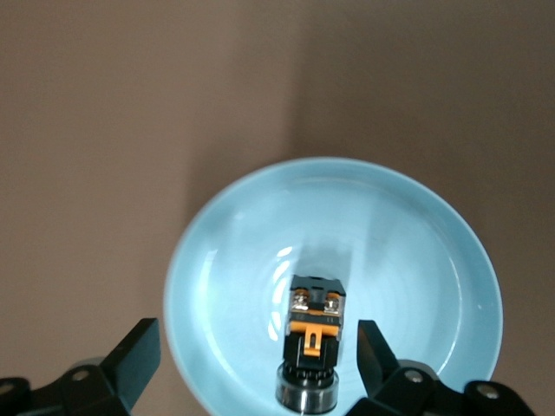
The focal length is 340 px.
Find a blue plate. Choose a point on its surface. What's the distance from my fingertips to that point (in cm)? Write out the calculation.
Where the fingertips would meet: at (259, 338), depth ≈ 16.4 cm
Blue plate: at (353, 221), depth ≈ 18.5 cm
Ahead = object depth - fingertip depth = 18.5 - 16.4 = 2.1 cm
Right of the fingertips ≈ 5.1 cm
Down from the fingertips ≈ -5.7 cm
Total distance = √(ahead² + right² + down²) = √(2.1² + 5.1² + (-5.7)²) = 7.9 cm
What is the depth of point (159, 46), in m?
0.191
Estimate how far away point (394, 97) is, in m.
0.180
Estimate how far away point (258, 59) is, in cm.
18.6
